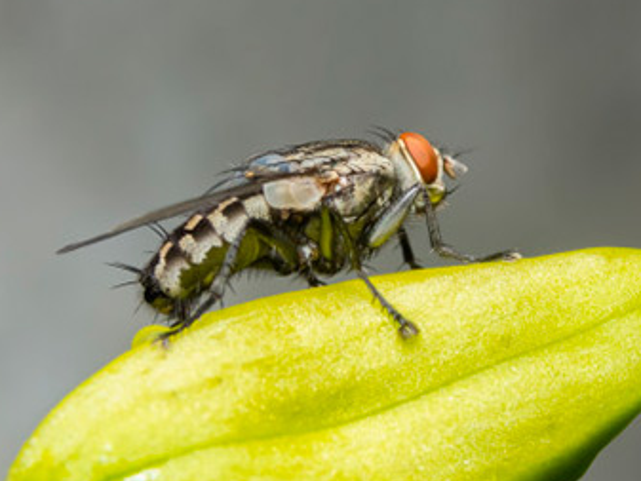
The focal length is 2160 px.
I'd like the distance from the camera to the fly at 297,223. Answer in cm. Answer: 6.8 cm.
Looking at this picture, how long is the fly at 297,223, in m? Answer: 0.013 m.
